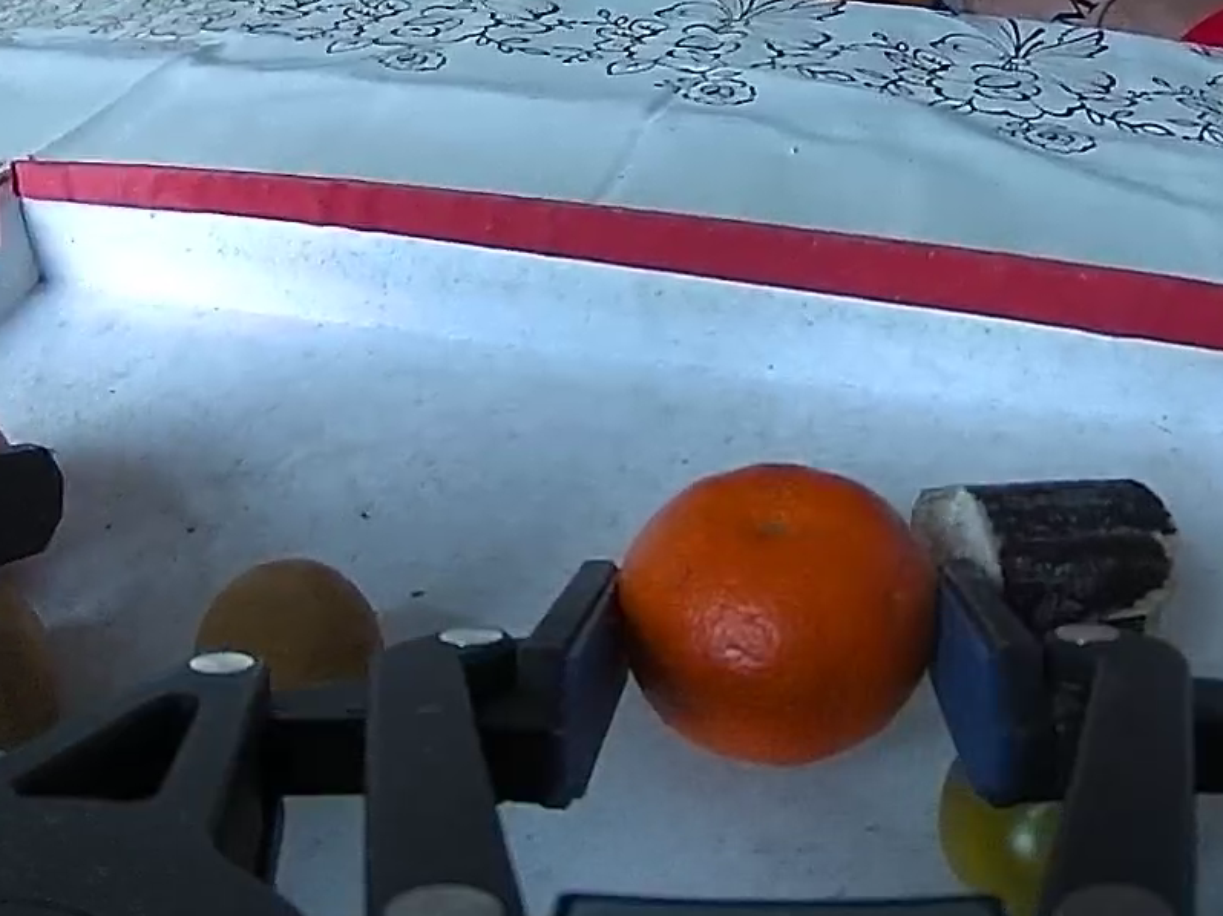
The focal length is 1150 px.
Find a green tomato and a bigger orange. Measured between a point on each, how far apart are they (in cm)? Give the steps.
Green tomato: at (996, 850), depth ≈ 12.1 cm
Bigger orange: at (776, 601), depth ≈ 12.2 cm
Gap across the image ≈ 4.1 cm
Depth gap = 12.2 - 12.1 = 0.1 cm
Total distance = sqrt(gap across the image^2 + depth gap^2) = sqrt(4.1^2 + 0.1^2) = 4.1 cm
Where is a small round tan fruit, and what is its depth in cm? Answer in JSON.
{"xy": [17, 683], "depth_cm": 14.1}
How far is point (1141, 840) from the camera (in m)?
0.064
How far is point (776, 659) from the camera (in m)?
0.120
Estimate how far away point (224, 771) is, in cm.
6.8
